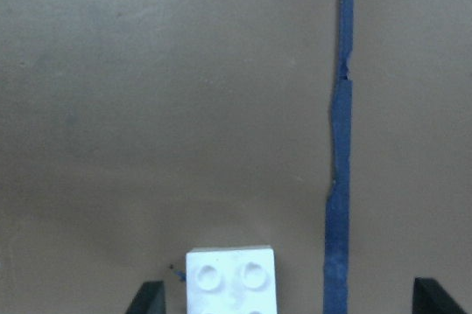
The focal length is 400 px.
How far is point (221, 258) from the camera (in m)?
0.145
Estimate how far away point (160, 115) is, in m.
0.168
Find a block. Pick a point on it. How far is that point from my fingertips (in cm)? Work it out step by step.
Where the fingertips would meet: at (287, 292), depth ≈ 16.0 cm
Block: at (230, 281), depth ≈ 14.4 cm
Forward = object depth - fingertip depth = 14.4 - 16.0 = -1.6 cm
Right of the fingertips ≈ -2.1 cm
Down from the fingertips ≈ -1.0 cm
Distance = √(forward² + right² + down²) = √((-1.6)² + (-2.1)² + (-1.0)²) = 2.8 cm
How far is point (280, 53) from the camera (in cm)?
17.1
